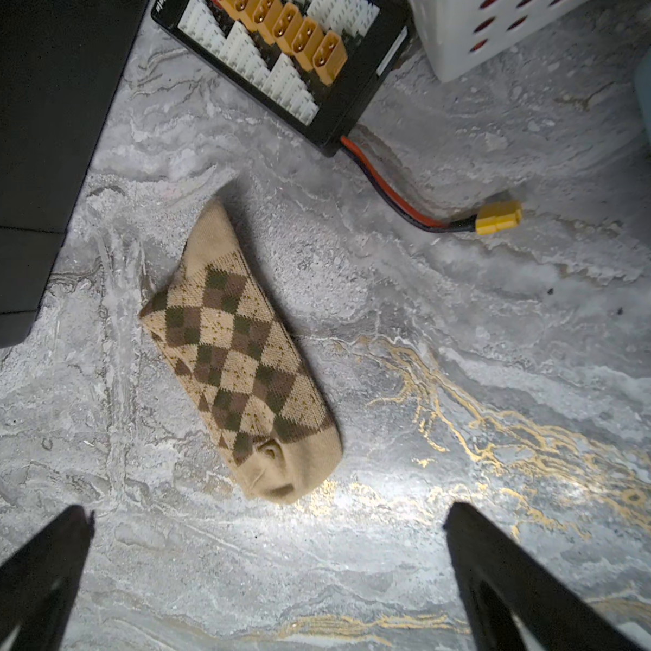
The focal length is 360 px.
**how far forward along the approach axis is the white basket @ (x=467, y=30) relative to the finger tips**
About 0.106m.

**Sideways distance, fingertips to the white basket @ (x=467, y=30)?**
0.072m right.

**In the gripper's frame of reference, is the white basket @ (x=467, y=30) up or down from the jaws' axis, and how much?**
0.118m up.

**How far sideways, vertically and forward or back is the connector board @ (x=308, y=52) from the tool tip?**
0.016m right, 0.118m up, 0.159m forward.

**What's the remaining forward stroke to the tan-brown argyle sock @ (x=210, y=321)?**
About 0.146m.

